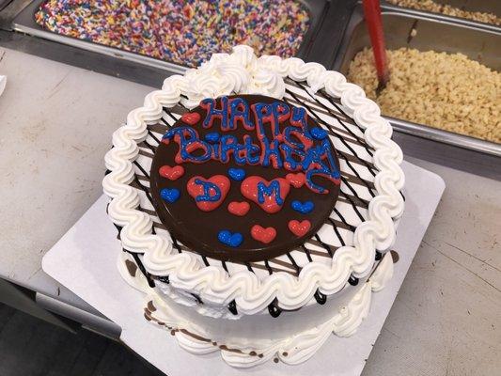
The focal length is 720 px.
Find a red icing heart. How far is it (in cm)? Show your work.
Location: (268, 198)
Endpoints: (240, 186), (286, 196)
Size in pixels = sqrt((286 - 240)**2 + (196 - 186)**2) = 47 px
Real size ~ 3.5 cm
Depth = focal length * real size / size in pixels = 720 * 3.5 / 47 = 53.6 cm
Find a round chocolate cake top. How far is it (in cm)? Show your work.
Location: (244, 178)
Endpoints: (150, 185), (338, 168)
Size in pixels = sqrt((338 - 150)**2 + (185 - 168)**2) = 189 px
Real size ~ 14.3 cm
Depth = focal length * real size / size in pixels = 720 * 14.3 / 189 = 54.5 cm
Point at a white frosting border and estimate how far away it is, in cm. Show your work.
Location: (246, 283)
Endpoints: (108, 167), (401, 198)
Size in pixels = sqrt((401 - 108)**2 + (198 - 167)**2) = 295 px
Real size ~ 22.4 cm
Depth = focal length * real size / size in pixels = 720 * 22.4 / 295 = 54.7 cm
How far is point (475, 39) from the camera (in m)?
0.78
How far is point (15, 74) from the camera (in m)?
0.76
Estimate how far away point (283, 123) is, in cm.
57.8
